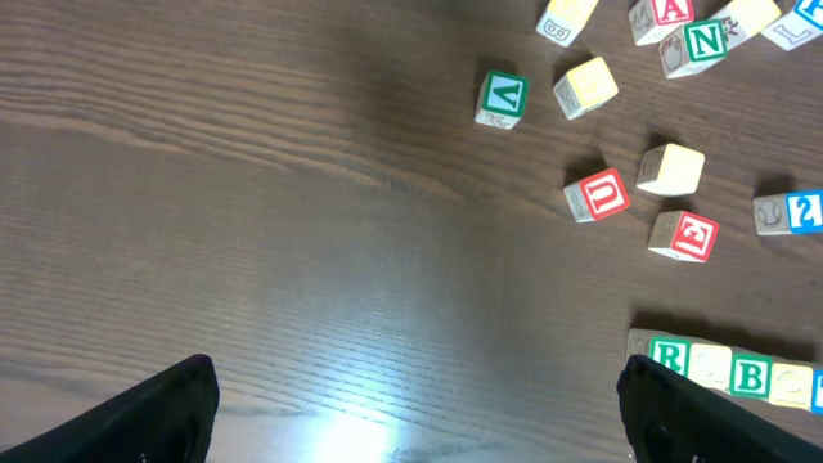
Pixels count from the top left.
Q1. Advance the TCP 7 centimetres along its approach direction: would it remain short of the yellow block seen at (792, 377)?
Options: No | Yes
A1. Yes

Q2. How far sideways must you move the gripper to be aligned with the yellow block seen at (792, 377)?
Options: right: 27 centimetres | left: 27 centimetres
A2. right: 27 centimetres

